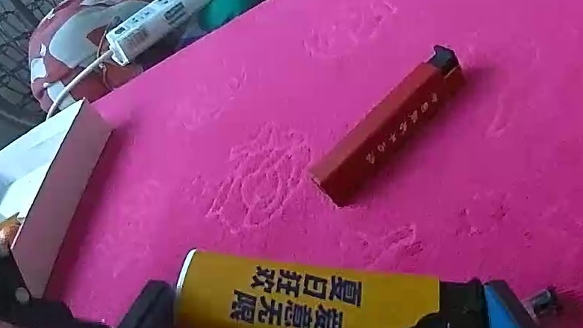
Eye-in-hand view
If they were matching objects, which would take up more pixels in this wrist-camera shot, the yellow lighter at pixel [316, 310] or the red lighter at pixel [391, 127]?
The yellow lighter.
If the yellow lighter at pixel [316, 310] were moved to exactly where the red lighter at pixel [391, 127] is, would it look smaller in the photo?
Yes.
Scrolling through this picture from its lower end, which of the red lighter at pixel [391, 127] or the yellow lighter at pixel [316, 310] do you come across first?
The yellow lighter.
